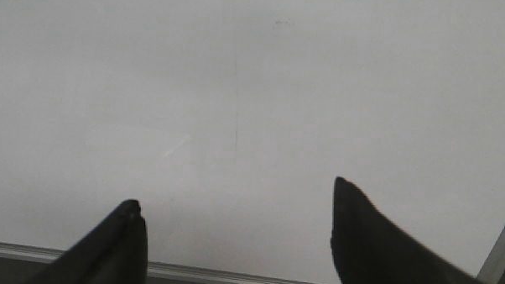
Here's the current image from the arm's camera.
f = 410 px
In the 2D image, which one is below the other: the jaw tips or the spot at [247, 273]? the spot at [247, 273]
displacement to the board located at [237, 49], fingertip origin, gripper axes 0.002 m to the left, 0.011 m up and 0.196 m forward
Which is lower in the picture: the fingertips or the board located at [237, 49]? the fingertips
